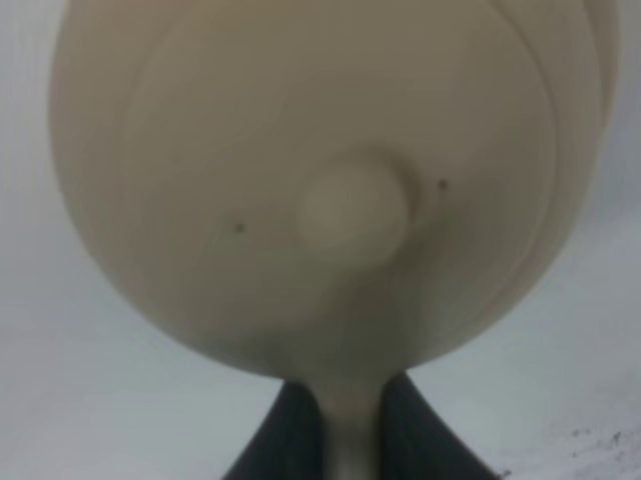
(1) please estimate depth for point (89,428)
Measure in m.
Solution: 0.174 meters
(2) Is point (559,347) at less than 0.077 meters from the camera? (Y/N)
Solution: N
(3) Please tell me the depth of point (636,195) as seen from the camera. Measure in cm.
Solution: 14.8 centimeters
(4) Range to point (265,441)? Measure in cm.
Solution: 8.9 centimeters
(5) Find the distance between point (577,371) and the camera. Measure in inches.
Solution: 6.7 inches
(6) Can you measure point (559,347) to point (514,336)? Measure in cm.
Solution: 1.3 centimeters
